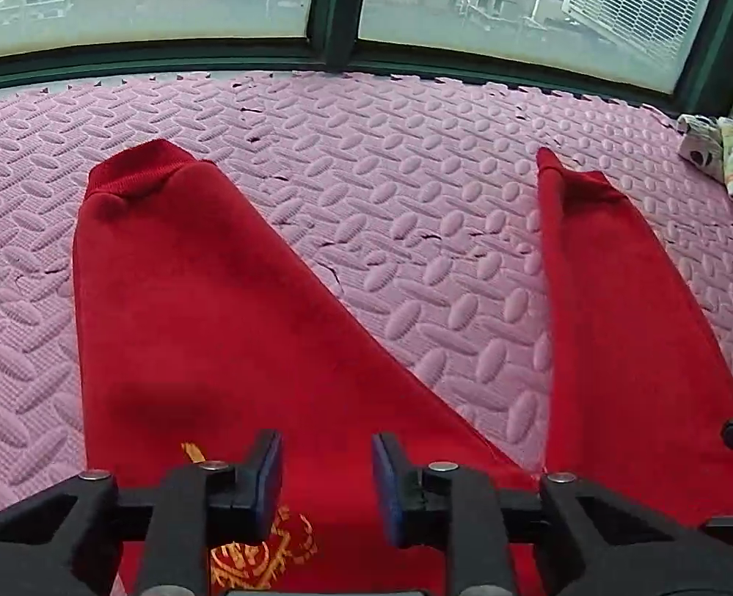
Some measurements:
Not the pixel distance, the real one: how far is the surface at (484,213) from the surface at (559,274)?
Roughly 0.099 m in a straight line.
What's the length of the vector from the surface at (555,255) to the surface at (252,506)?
Roughly 0.273 m.
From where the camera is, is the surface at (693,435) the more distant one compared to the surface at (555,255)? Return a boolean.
False
